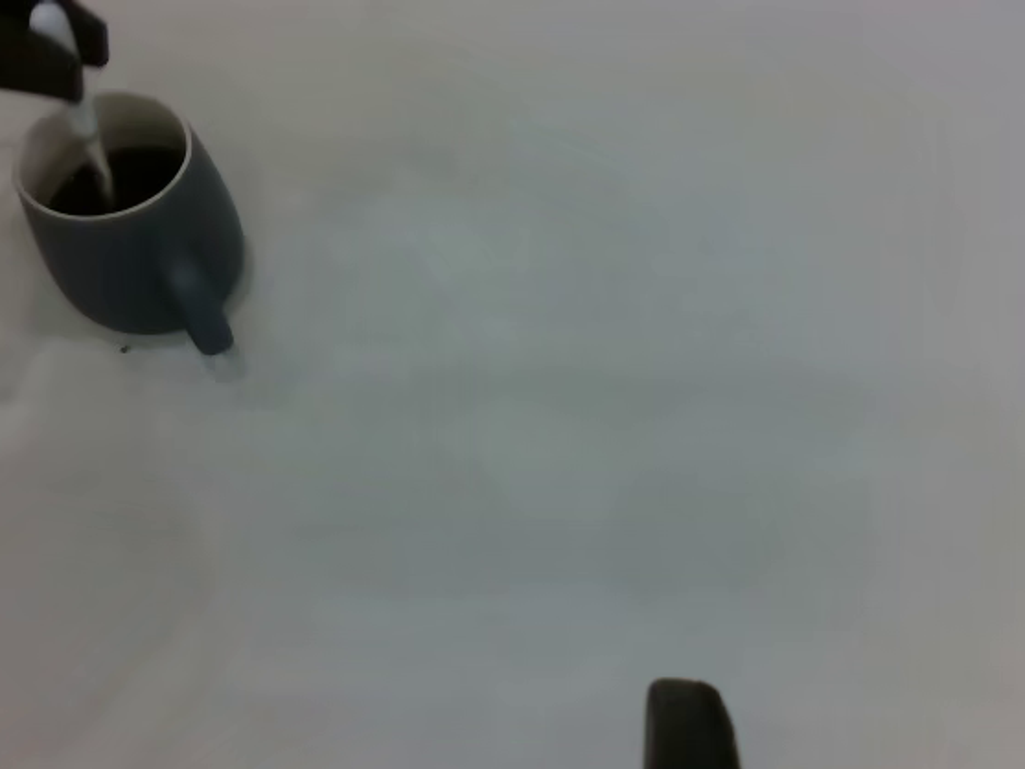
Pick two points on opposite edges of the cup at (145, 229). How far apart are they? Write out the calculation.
True size ≈ 9.0 cm
Edges: (50, 268), (229, 195)
Size in the image = √((229 - 50)² + (268 - 195)²) = 193 px
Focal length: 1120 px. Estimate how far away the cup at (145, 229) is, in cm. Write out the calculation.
Distance = focal length · true size / size in the image = 1120 · 9.0 / 193 = 52.2 cm
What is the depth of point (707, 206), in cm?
60.5
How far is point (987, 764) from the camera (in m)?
0.46
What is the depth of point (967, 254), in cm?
59.1
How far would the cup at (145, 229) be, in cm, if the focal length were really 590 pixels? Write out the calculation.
Distance = focal length · true size / size in the image = 590 · 9.0 / 193 = 27.5 cm
